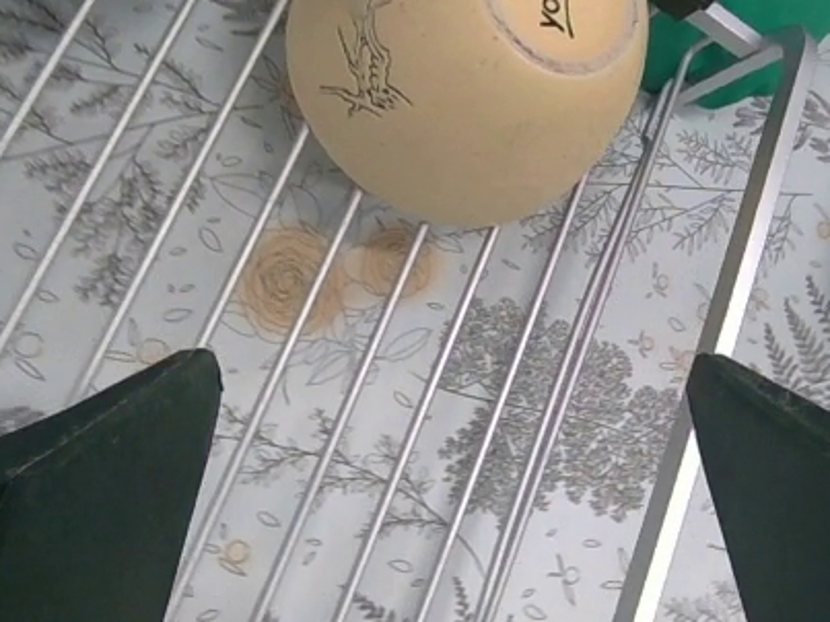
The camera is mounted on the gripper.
Query: Would pulling the rack located at 602,266 to the left bring it closer to the centre of the photo?
A. no
B. yes
Result: B. yes
Query: Assuming grippers parked at each side edge of the image and the closer one picks things up, will the right gripper pick up the rack located at 602,266?
A. no
B. yes
Result: B. yes
